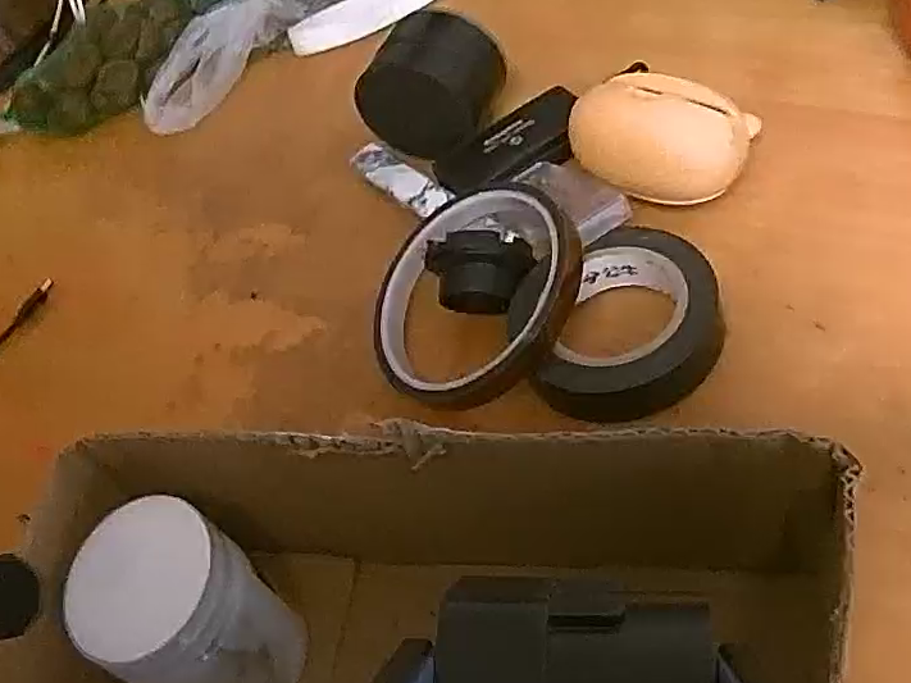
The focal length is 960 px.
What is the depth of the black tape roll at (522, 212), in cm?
34.3
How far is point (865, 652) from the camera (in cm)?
25.9
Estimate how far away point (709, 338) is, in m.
0.31
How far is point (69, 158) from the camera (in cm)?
52.8
